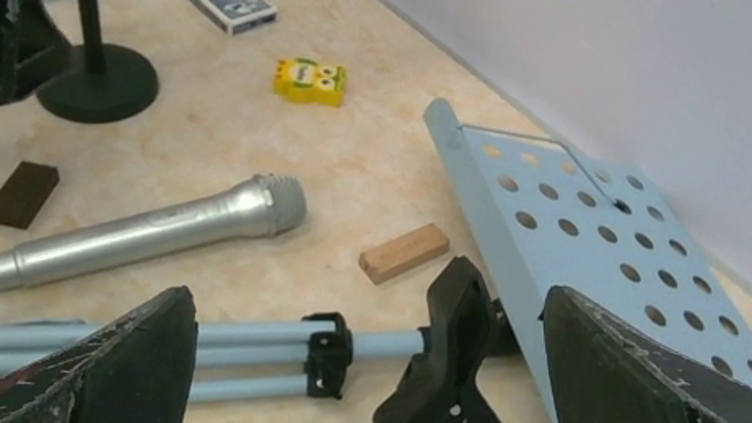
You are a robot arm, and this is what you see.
Question: How far sideways must you move the gripper to be aligned with the silver microphone at (x=257, y=209)? I need it in mm.
Answer: 97 mm left.

Question: What advance is still needed to bring the fingertips level with the silver microphone at (x=257, y=209)? I need it in mm.
Answer: 268 mm.

